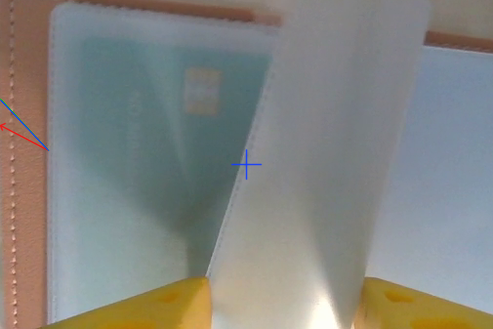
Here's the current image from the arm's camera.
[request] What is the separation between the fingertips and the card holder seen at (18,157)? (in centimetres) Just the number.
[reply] 7.7
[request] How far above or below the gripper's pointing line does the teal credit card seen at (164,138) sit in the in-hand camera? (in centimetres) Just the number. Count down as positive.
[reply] -3.2
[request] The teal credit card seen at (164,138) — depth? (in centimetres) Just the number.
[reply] 9.9
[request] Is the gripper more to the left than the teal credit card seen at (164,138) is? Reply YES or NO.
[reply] NO.
